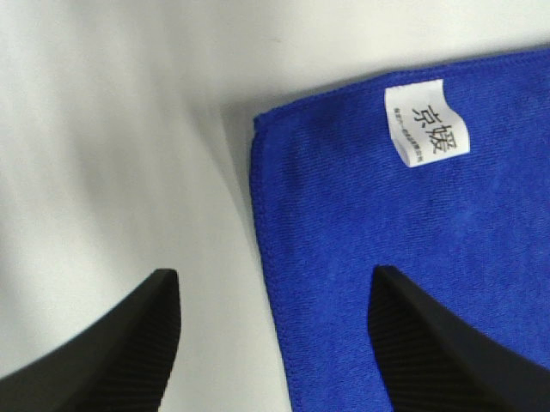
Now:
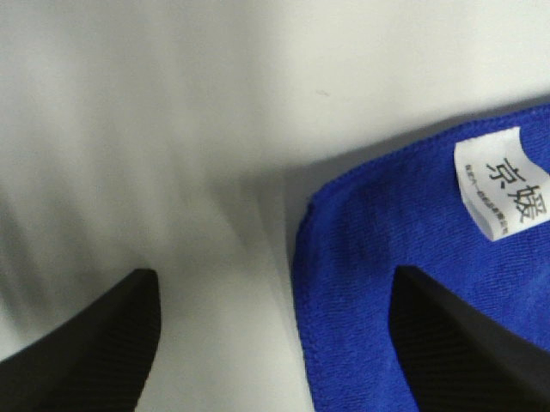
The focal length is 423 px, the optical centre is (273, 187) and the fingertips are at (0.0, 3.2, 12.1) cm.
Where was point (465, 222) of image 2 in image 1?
[396, 159]
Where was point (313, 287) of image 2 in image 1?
[268, 202]
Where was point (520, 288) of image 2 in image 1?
[447, 221]
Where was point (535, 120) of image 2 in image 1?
[455, 75]
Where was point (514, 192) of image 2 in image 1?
[430, 130]
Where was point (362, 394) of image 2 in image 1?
[310, 298]
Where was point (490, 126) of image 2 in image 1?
[414, 76]
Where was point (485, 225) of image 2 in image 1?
[405, 154]
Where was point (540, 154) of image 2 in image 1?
[461, 105]
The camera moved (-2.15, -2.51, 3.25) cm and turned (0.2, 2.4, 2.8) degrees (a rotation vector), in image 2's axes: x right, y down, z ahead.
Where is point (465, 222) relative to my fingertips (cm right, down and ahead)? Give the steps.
In image 1: (396, 159)
Lens distortion: small
Corrected for the turn = (396, 159) rotated by (-0.2, -2.4, -2.8) degrees = (376, 155)
Disparity in x = 376 - 465 = -89 px
Pixels from centre = 376 - 273 = 103 px
Depth = (focal length · move right - pixels from centre · move ahead) / disparity = (423 · (-2.15) - 103 · 3.25) / (-89) = (-909.45 - 334.75) / (-89) = -1244.2 / (-89) = 14.0 cm
Right of the camera = (x - centre x) · depth / focal length = (465 - 273) · 14.0 / 423 = 6.4 cm
Down from the camera = (y - centre y) · depth / focal length = (222 - 187) · 14.0 / 423 = 1.2 cm
From the fingertips = (right, down, depth) - fingertips = (6.4, 1.2, 14.0) - (0.0, 3.2, 12.1) = (6.4, -2.0, 1.9) cm
Between the fingers? no
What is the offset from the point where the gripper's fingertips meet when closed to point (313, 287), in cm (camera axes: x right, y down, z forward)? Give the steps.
In image 1: (268, 202)
Lens distortion: small
Corrected for the turn = (268, 202) rotated by (-0.2, -2.4, -2.8) degrees = (251, 204)
Disparity in y = 204 - 287 = -83 px
Pixels from centre = 204 - 187 = 17 px
Depth = (focal length · move down - pixels from centre · move ahead) / disparity = (423 · (-2.51) - 17 · 3.25) / (-83) = (-1061.73 - 55.25) / (-83) = -1116.98 / (-83) = 13.5 cm
Right of the camera = (x - centre x) · depth / focal length = (313 - 273) · 13.5 / 423 = 1.3 cm
Down from the camera = (y - centre y) · depth / focal length = (287 - 187) · 13.5 / 423 = 3.2 cm
From the fingertips = (right, down, depth) - fingertips = (1.3, 3.2, 13.5) - (0.0, 3.2, 12.1) = (1.3, 0.0, 1.4) cm
Between the fingers? maybe
